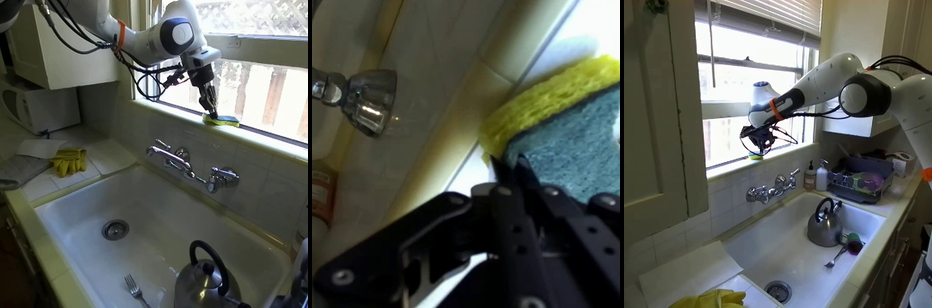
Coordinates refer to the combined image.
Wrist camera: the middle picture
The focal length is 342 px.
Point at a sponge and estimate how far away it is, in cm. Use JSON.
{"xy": [574, 145], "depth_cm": 16.1}
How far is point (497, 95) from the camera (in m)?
0.170
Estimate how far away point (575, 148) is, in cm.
16.2
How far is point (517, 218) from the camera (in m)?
0.103
